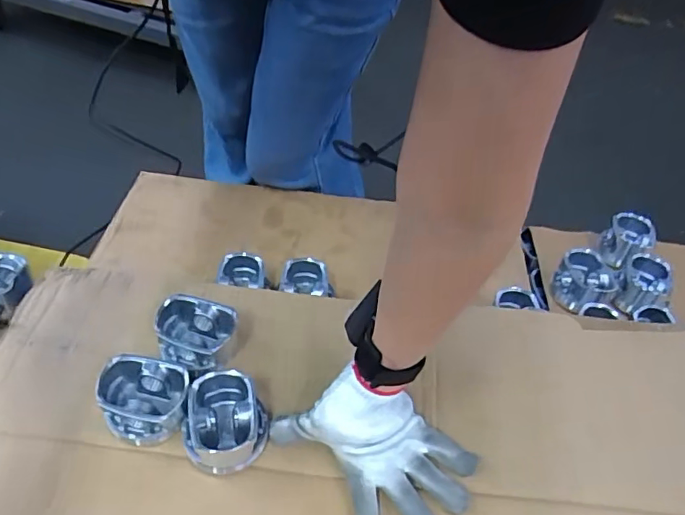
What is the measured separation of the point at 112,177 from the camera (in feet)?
6.531

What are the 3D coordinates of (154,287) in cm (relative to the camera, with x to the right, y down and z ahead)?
(-21.2, 3.4, 59.4)

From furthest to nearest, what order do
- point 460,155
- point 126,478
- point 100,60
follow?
point 100,60, point 126,478, point 460,155

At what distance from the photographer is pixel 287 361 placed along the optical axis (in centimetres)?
54.5

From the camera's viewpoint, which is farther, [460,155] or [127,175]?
[127,175]

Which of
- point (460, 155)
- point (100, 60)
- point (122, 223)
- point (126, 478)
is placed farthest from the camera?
point (100, 60)

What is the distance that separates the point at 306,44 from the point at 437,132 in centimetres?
38.1

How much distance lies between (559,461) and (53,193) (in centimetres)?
185.3

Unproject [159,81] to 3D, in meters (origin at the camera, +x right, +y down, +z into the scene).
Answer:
(-0.598, -0.574, 1.723)

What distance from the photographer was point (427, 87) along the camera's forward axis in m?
0.280

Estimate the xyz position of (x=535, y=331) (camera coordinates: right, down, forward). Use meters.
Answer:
(0.208, 0.080, 0.567)

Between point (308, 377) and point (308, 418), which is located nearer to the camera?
point (308, 418)

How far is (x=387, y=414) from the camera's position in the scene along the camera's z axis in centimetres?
47.6

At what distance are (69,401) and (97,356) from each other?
4.7 cm

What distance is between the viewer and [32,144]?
5.957 ft

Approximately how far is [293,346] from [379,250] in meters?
0.210

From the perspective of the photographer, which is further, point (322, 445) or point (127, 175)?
point (127, 175)

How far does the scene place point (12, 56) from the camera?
179.2 centimetres

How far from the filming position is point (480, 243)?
31.0 centimetres

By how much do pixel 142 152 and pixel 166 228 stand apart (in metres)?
1.428

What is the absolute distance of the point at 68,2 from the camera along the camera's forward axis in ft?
5.381

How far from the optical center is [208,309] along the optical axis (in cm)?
52.9

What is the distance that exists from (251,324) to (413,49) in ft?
1.614
